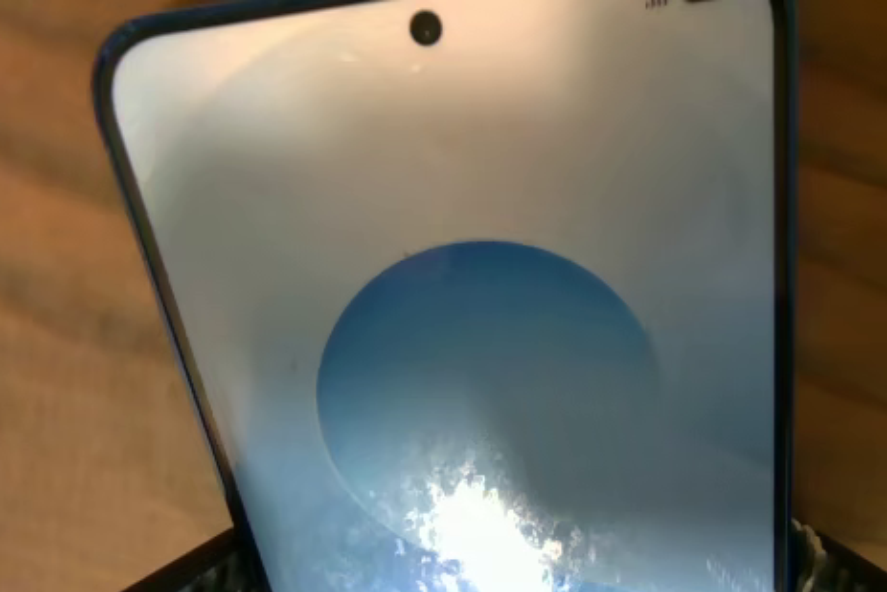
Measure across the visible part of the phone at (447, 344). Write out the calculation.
Real span ≈ 7.7 cm
Opposite edges: (177, 344), (790, 344)
Span in the image = 790 - 177 = 613 px
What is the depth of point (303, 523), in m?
0.08
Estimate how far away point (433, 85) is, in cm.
6.8
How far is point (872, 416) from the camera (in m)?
0.09
